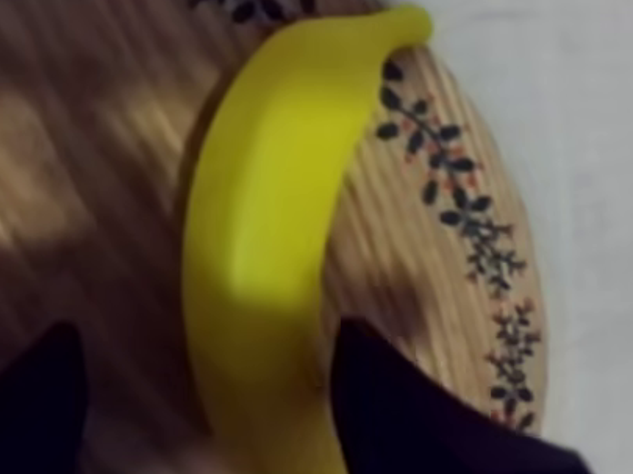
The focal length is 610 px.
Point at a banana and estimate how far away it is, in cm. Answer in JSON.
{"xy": [271, 249], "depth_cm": 12.5}
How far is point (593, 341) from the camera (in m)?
0.209
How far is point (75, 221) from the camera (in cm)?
14.8
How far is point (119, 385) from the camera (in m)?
0.155
